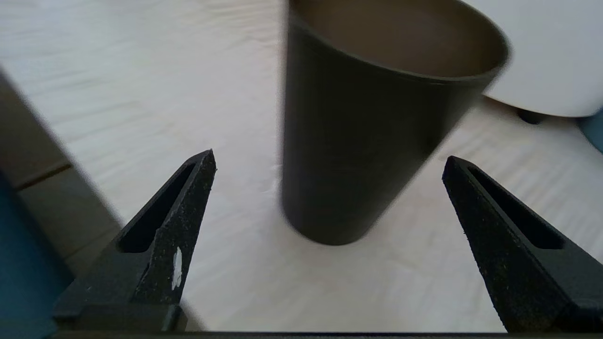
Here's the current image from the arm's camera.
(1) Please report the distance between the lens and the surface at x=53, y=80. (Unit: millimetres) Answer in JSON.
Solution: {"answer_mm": 264}
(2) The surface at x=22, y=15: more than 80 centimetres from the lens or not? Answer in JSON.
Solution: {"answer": false}
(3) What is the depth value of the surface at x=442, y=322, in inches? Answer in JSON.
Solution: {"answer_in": 6.6}
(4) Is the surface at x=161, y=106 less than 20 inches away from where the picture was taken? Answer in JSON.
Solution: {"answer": true}
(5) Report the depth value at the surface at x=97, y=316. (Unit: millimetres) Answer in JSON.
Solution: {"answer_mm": 63}
